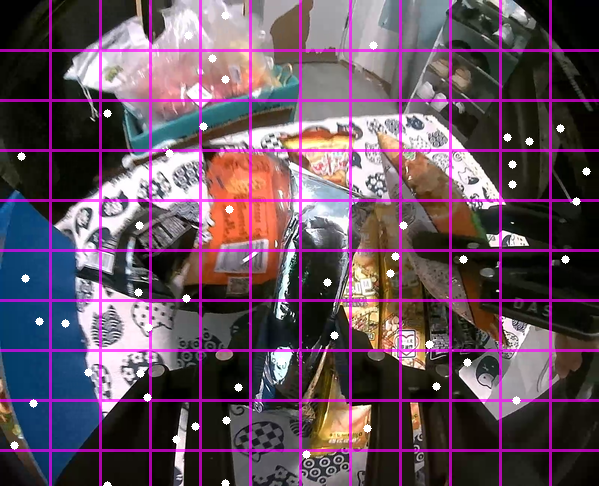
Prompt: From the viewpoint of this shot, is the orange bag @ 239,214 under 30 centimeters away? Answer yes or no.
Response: yes

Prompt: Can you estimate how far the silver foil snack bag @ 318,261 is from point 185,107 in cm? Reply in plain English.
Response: approx 36.0 centimeters

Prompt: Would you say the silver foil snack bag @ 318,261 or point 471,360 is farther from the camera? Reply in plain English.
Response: It would be point 471,360.

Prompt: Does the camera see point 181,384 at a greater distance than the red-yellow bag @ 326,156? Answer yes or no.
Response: no

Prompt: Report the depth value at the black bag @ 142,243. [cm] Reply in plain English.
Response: About 14.2 centimeters.

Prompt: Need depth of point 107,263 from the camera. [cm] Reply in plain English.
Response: Roughly 12.6 centimeters.

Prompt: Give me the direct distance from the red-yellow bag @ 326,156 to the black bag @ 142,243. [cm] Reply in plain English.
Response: 16.8 centimeters or so.

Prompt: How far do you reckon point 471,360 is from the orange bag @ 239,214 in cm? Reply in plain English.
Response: About 24.2 centimeters.

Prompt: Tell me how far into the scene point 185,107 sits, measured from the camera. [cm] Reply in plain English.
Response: Roughly 28.8 centimeters.

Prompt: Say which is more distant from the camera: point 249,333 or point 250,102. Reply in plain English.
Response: That would be point 250,102.

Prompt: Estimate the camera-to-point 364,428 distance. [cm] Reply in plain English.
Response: About 12.6 centimeters.

